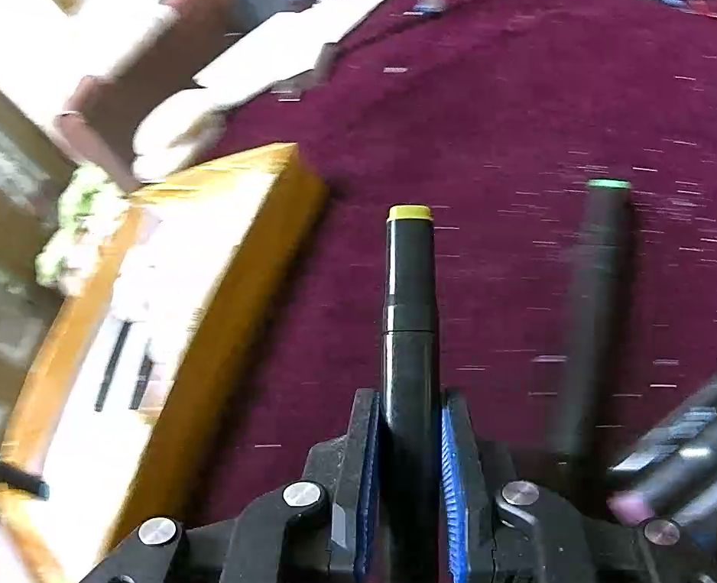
Which is the more faraway one, the yellow-capped marker @ x=410, y=350 or the table @ x=552, y=90? the table
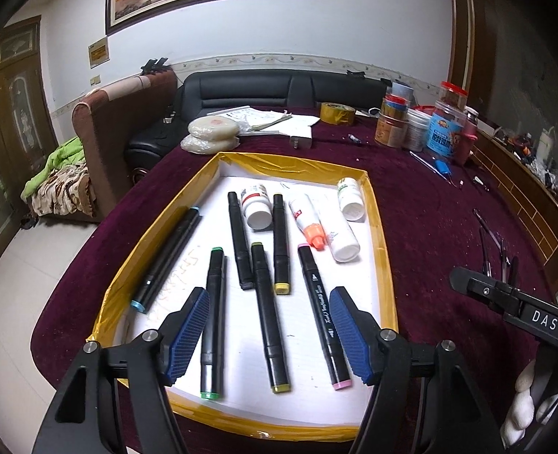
Which is the more faraway one, the yellow-edged tray @ x=383, y=248 or the yellow-capped marker @ x=269, y=317? the yellow-edged tray
